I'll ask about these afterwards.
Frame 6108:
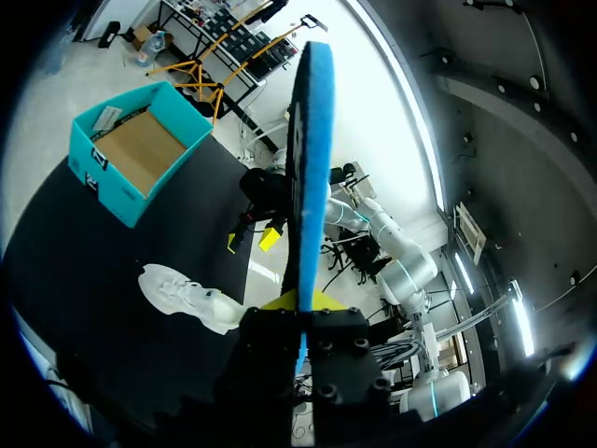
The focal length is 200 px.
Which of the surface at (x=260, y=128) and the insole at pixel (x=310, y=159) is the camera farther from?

surface at (x=260, y=128)

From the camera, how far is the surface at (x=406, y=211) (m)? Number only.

4.21

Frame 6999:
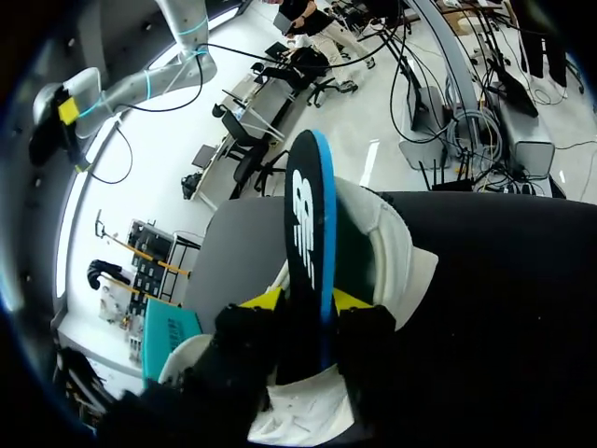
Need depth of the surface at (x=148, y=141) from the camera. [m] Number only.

2.09

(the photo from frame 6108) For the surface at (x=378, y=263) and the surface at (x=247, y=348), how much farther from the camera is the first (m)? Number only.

3.95

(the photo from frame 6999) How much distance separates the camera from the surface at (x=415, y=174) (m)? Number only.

0.89

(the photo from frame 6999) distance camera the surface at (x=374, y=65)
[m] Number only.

1.94

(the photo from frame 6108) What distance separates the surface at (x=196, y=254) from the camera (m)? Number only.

0.51

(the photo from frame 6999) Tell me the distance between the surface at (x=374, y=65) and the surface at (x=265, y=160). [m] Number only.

2.12

